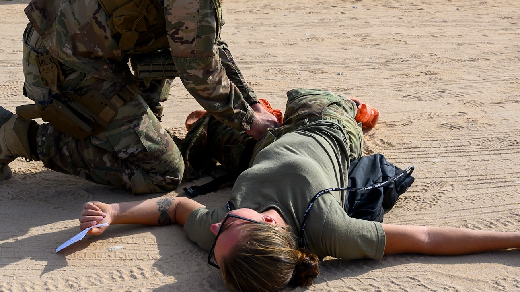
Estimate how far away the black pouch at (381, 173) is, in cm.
293.4
